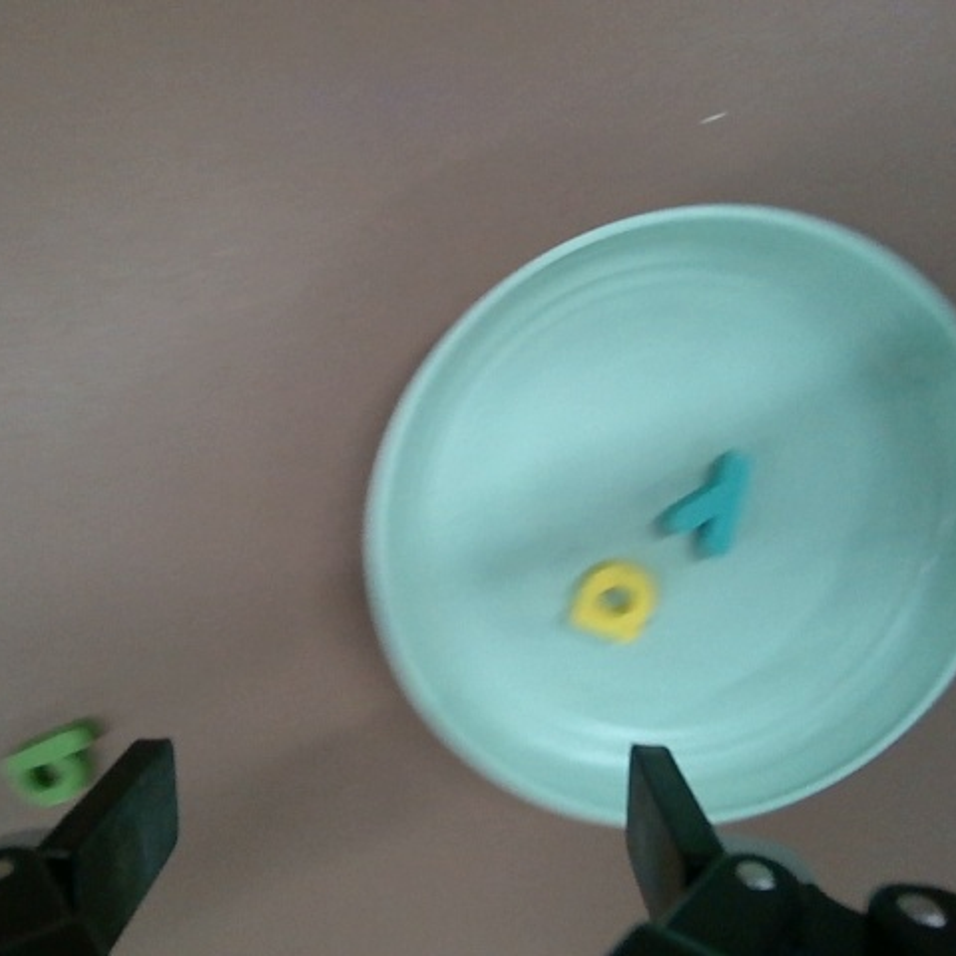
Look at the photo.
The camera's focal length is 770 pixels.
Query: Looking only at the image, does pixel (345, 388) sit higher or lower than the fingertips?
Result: higher
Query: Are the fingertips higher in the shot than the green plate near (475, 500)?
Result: no
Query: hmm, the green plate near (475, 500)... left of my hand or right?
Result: right
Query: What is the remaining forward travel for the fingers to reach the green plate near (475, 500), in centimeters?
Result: ~9.2 cm
